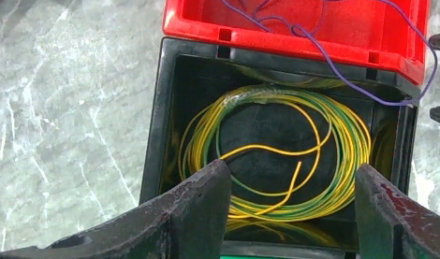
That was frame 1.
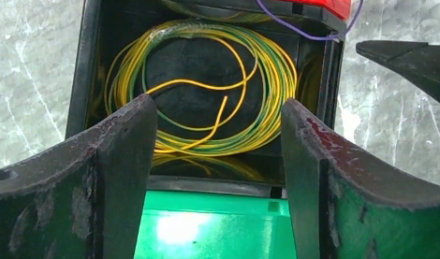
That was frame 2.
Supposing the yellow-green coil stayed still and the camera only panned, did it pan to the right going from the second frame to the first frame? no
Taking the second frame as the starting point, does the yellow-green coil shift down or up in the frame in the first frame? down
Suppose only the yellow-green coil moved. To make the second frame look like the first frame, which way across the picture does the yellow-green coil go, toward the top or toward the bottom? toward the bottom
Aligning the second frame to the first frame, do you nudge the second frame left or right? right
